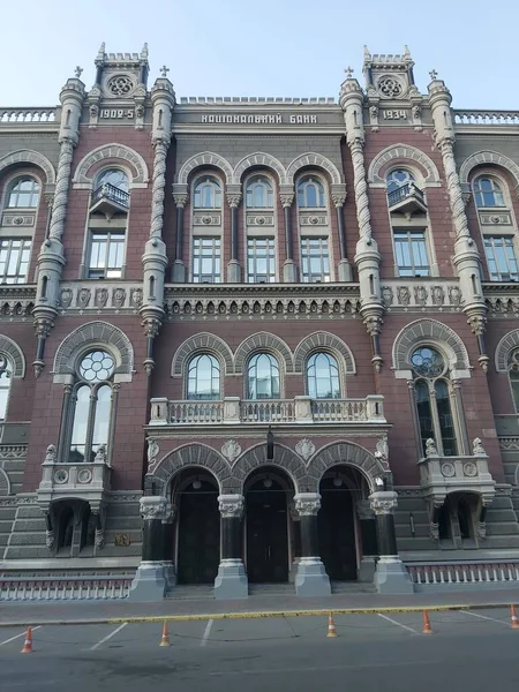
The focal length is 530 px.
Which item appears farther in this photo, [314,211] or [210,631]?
[314,211]

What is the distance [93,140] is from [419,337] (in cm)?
2075

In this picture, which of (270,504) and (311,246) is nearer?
(270,504)

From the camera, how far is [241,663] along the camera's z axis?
10133 mm

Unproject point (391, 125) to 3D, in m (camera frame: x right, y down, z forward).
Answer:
(7.62, -12.74, 30.83)

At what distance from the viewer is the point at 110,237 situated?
28.6 meters

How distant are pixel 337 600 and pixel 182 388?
38.6 feet

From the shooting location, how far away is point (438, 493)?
73.2 feet

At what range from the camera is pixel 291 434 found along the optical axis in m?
21.4

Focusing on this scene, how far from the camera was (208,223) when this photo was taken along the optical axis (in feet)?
96.2

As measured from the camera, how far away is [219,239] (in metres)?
29.2

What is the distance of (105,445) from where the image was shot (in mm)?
23781

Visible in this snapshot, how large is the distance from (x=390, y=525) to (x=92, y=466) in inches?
486

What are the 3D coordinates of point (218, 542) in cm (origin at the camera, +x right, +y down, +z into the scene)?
(-182, 876, 2383)

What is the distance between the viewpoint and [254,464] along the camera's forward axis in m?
21.0

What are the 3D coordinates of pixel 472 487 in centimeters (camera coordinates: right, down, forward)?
(896, 595, 2250)

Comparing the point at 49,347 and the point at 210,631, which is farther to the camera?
the point at 49,347

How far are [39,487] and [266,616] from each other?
1132 centimetres

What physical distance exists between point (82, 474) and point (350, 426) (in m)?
11.3

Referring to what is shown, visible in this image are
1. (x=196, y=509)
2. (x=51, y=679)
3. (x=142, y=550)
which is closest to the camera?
(x=51, y=679)

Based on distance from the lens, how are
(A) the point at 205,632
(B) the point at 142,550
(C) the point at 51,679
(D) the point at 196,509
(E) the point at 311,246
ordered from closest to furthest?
(C) the point at 51,679, (A) the point at 205,632, (B) the point at 142,550, (D) the point at 196,509, (E) the point at 311,246

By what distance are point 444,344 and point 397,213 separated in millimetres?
7981

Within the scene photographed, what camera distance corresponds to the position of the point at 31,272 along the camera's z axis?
2788 centimetres
